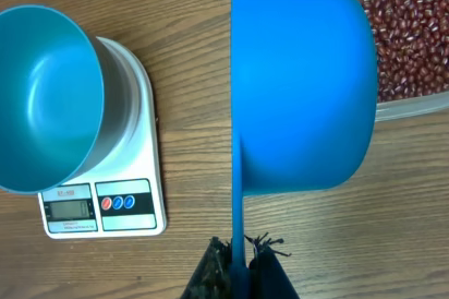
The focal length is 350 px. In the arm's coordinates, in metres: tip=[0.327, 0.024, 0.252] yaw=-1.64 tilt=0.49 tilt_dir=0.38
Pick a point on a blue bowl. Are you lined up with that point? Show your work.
Blue bowl: at (36, 69)
Where the gripper would land: (311, 171)
Gap right in the picture ≈ -0.289 m
Gap up in the picture ≈ 0.104 m
Picture right, in the arm's axes = (cos(yaw), sin(yaw)) = (cos(-1.64), sin(-1.64)) = (-0.069, -0.998)
Picture up, in the arm's axes = (-sin(yaw), cos(yaw)) = (0.998, -0.069)
Move = gap right * picture right + gap up * picture up = -0.289 * (-0.069, -0.998) + 0.104 * (0.998, -0.069) = (0.124, 0.281) m
Target = tip + move = (0.327, 0.024) + (0.124, 0.281) = (0.451, 0.305) m
Distance to move = sqrt(0.124^2 + 0.281^2) = 0.307 m
Lined up (within 0.02 m)? 0.307 >= 0.02, so no
